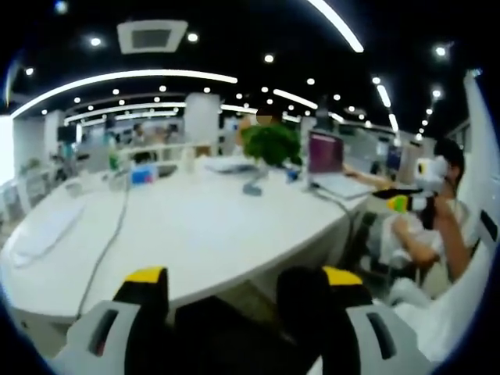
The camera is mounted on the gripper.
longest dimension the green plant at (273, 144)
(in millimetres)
284 mm
